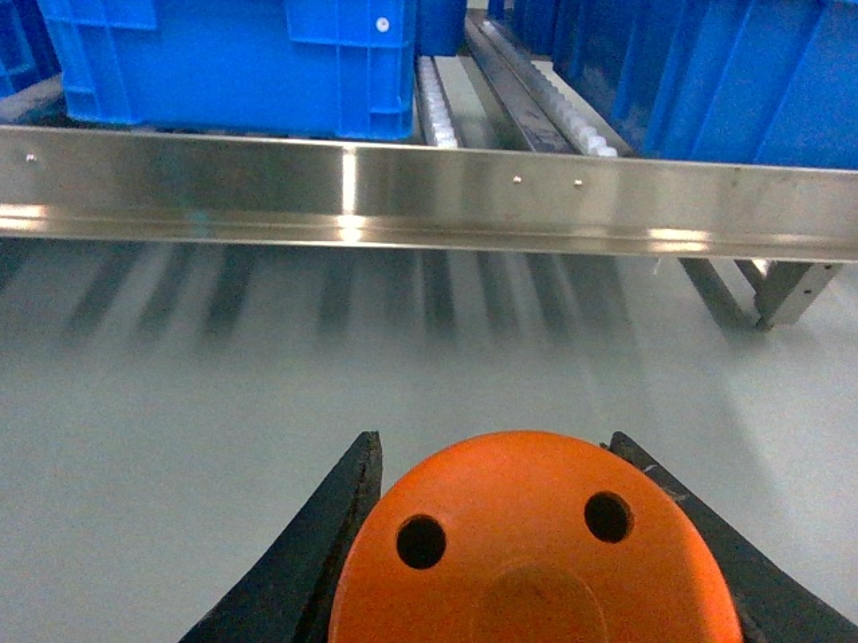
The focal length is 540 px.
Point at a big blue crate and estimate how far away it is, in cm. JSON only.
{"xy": [304, 67], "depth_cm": 49.0}
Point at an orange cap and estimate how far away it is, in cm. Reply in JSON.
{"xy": [523, 535], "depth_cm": 6.4}
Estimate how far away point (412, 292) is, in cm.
91.6
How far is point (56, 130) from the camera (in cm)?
44.7
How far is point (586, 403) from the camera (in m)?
0.79
